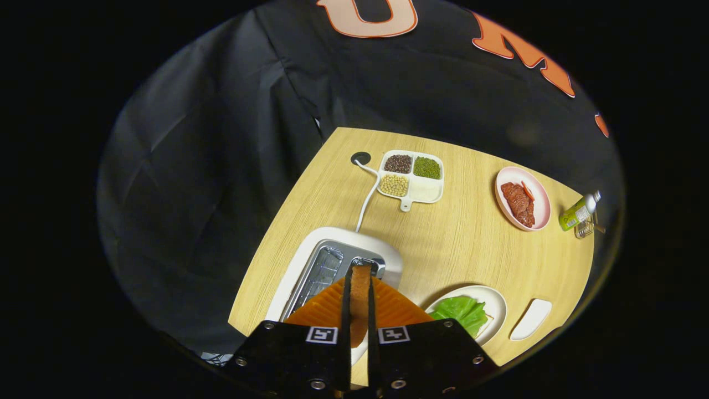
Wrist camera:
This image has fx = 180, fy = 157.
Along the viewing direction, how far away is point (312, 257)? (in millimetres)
It's roughly 199 millimetres from the lens.
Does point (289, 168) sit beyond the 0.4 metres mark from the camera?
yes
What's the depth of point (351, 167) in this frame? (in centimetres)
Depth: 48.0 centimetres.
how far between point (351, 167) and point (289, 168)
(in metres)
I get 0.482 metres.
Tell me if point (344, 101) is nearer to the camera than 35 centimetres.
no
